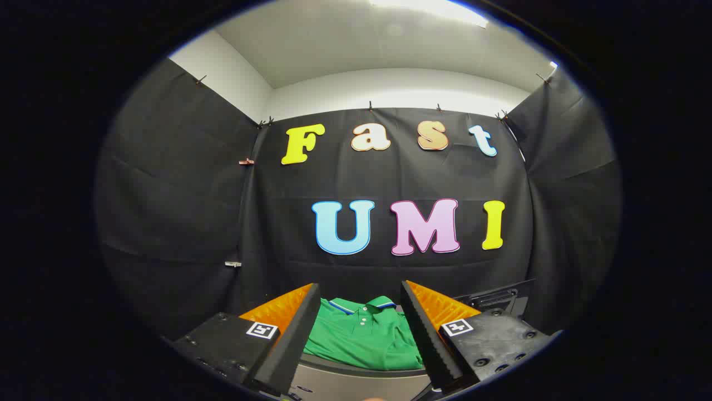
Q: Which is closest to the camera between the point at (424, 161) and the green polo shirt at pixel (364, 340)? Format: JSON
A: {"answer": "green polo shirt at pixel (364, 340)"}
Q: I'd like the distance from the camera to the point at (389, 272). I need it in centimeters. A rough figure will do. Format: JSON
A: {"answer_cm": 84}
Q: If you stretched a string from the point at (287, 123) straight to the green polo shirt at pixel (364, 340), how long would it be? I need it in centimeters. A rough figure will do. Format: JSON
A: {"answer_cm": 137}
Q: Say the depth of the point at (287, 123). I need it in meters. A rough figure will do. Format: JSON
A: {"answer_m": 1.09}
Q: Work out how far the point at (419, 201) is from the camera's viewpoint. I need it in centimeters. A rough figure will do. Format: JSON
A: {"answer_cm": 90}
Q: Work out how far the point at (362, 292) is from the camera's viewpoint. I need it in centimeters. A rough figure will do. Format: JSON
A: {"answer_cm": 82}
